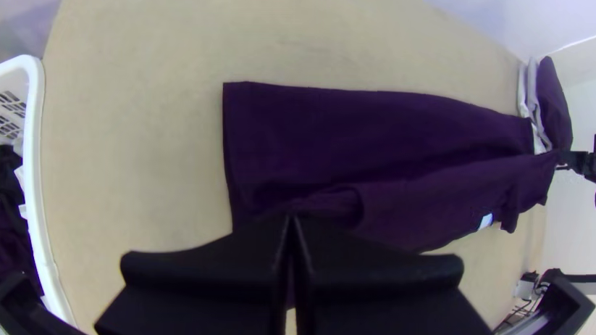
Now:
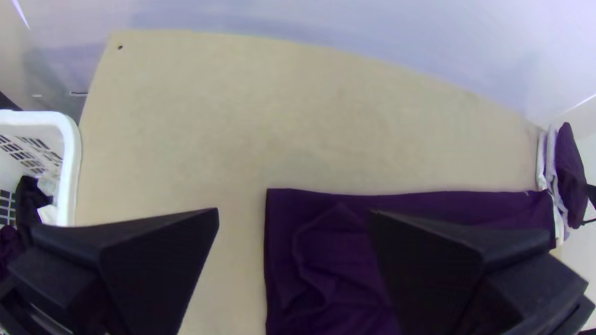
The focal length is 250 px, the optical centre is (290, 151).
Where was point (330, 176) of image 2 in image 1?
[291, 71]
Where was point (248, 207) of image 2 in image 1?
[205, 104]
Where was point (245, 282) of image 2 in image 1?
[207, 185]
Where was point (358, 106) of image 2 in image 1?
[318, 8]
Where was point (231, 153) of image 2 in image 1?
[187, 54]
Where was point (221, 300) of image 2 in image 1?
[183, 209]
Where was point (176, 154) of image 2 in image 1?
[133, 63]
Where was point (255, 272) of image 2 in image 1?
[216, 173]
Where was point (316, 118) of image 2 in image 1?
[273, 18]
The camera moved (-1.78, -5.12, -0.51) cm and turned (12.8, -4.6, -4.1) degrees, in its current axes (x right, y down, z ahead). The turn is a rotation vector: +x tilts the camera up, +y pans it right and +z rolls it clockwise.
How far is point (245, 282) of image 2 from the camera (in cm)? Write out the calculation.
In image 1: (207, 185)
Lens distortion: too large to triangulate
Depth: about 21.0 cm
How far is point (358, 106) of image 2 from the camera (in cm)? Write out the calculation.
In image 1: (318, 8)
Lens distortion: too large to triangulate
Depth: about 29.9 cm
